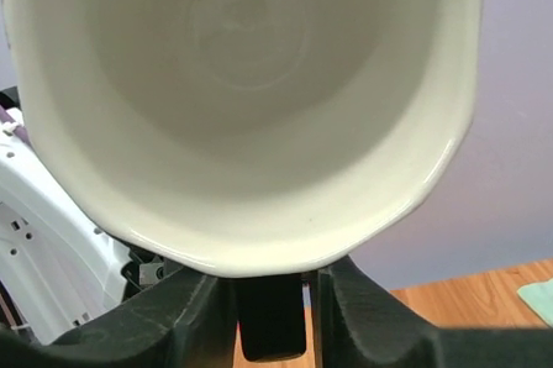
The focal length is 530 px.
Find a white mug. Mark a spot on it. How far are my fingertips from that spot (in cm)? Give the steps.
Where the fingertips would meet: at (275, 238), depth ≈ 14.9 cm
White mug: at (241, 10), depth ≈ 13.1 cm
Forward = object depth − fingertip depth = 13.1 − 14.9 = -1.8 cm
Right of the fingertips ≈ -0.8 cm
Down from the fingertips ≈ -5.9 cm
Straight-line distance = √(forward² + right² + down²) = √((-1.8)² + (-0.8)² + (-5.9)²) = 6.2 cm
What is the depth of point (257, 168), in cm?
12.6
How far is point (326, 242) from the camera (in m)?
0.108
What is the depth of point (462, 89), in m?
0.102
